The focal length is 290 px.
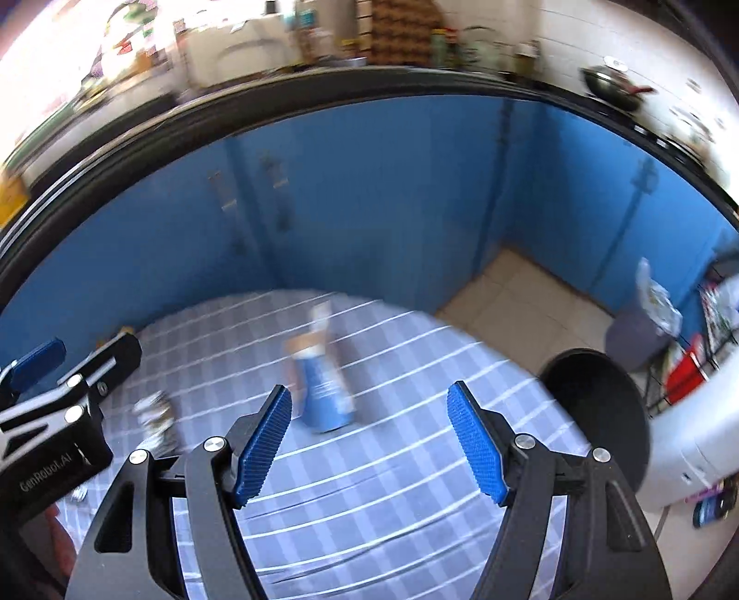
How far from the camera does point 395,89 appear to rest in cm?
32.3

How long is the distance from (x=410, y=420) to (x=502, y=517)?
99 mm

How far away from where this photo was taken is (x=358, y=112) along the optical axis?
31.4 centimetres

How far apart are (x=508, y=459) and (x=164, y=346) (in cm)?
29.2

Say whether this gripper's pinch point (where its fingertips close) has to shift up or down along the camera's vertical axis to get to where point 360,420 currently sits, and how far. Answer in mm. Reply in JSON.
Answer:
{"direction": "down", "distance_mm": 38}

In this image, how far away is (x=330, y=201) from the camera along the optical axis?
37.8 centimetres

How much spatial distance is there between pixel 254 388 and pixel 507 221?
1.159m

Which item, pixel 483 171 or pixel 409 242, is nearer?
pixel 409 242

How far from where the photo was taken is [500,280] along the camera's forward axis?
1.123 meters

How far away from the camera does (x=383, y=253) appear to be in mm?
552

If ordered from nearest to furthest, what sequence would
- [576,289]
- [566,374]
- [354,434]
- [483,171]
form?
[354,434] < [566,374] < [483,171] < [576,289]

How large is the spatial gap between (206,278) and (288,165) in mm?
167

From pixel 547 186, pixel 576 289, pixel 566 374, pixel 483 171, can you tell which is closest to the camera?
pixel 566 374

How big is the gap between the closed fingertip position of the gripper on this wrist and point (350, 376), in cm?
8.4

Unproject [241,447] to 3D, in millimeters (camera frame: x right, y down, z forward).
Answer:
(-38, 40, 71)

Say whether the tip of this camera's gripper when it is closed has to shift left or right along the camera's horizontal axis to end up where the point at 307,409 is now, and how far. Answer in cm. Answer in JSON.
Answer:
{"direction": "left", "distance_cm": 4.3}

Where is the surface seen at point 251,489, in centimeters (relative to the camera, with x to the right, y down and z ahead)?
(-3.4, 5.1, 6.5)

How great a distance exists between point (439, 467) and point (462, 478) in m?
0.018

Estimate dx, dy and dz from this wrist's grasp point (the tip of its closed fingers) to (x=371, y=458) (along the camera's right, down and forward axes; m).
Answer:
(0.000, 0.059, 0.041)

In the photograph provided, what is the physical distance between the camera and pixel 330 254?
0.444 metres

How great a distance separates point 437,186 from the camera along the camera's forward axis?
55.2 centimetres

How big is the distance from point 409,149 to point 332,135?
17.1cm

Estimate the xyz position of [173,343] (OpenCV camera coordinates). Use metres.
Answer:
(-0.192, 0.029, 0.229)

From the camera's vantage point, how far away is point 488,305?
3.399 ft

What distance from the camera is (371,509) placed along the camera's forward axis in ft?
0.486

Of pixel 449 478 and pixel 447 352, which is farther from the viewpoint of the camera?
pixel 447 352

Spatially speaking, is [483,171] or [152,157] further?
[483,171]
